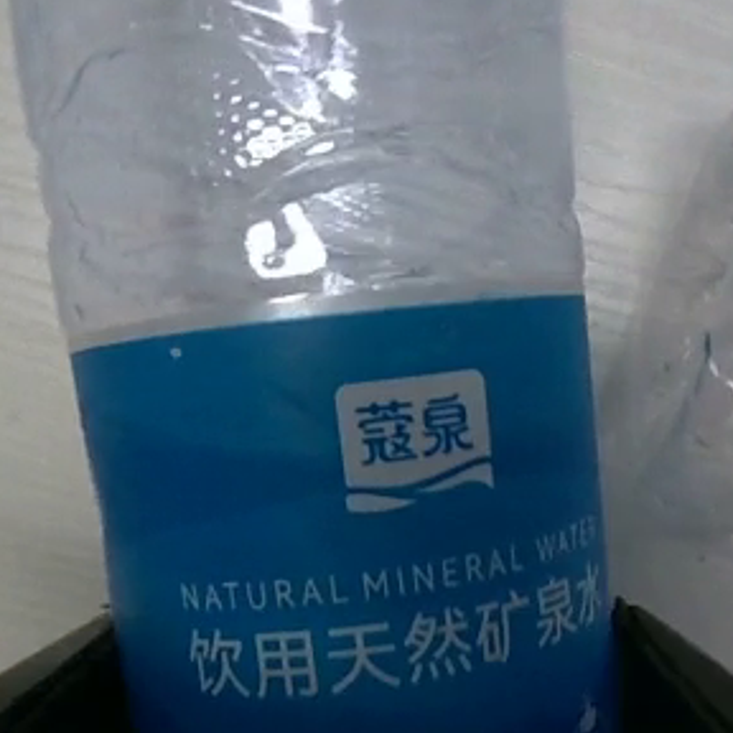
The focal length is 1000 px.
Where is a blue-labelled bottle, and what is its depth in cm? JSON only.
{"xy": [299, 90], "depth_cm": 9.3}
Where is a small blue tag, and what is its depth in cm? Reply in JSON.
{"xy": [355, 500], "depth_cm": 9.4}
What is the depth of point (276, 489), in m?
0.094
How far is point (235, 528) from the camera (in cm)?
9.5
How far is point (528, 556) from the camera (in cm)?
10.2
